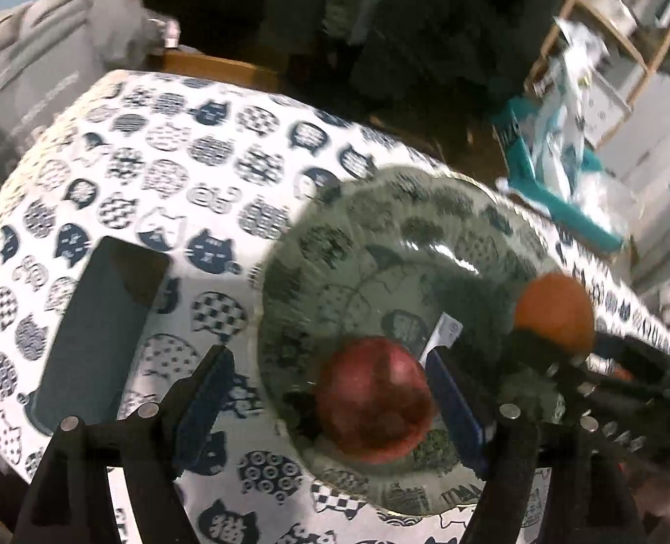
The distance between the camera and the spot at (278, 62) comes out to 53.7cm.
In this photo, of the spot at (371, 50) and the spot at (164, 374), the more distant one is the spot at (371, 50).
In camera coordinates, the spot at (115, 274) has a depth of 18.3cm.
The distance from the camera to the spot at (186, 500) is 13.3cm.
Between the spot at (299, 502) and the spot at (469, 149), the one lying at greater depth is the spot at (469, 149).
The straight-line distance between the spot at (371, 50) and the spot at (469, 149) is 31.2cm.
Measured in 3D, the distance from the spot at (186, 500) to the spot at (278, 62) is 72.3cm.
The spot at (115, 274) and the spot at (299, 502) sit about 20.6cm from each other.
